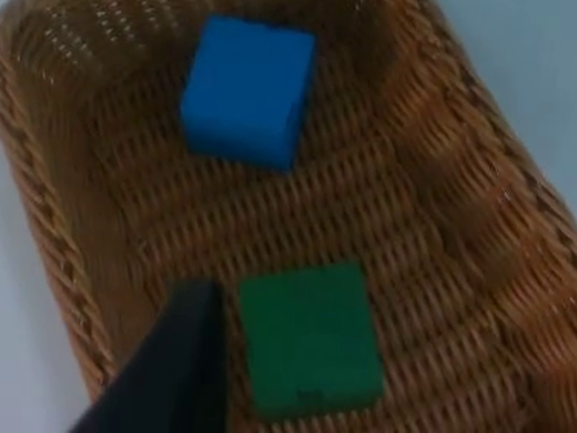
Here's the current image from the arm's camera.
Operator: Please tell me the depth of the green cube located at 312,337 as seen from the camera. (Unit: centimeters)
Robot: 35.8
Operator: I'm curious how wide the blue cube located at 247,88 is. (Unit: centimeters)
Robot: 5.2
